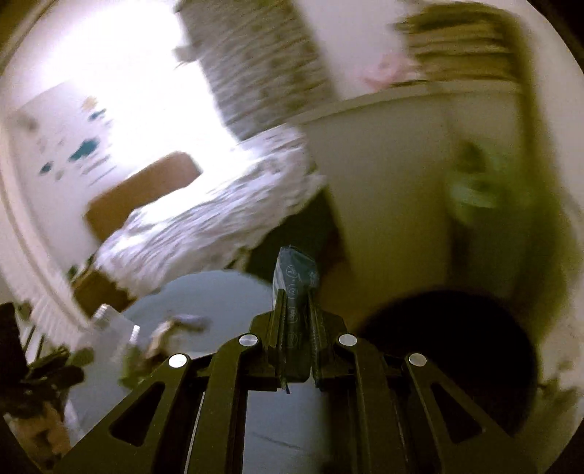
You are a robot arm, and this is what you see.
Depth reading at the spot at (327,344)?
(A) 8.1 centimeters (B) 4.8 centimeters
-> A
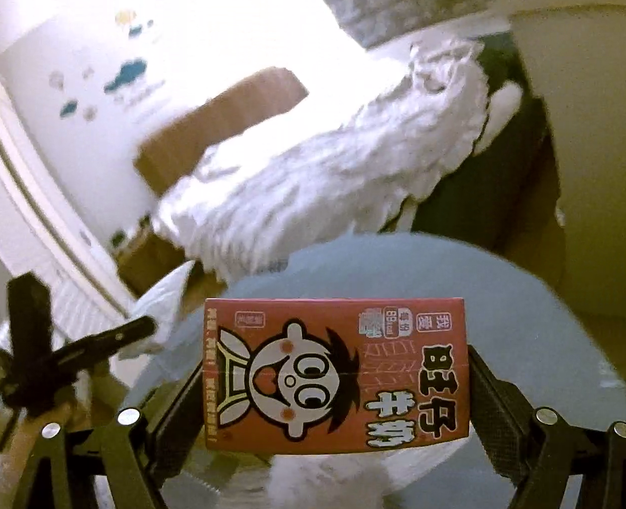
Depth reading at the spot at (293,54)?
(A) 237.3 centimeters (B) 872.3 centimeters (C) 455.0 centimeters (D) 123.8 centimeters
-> A
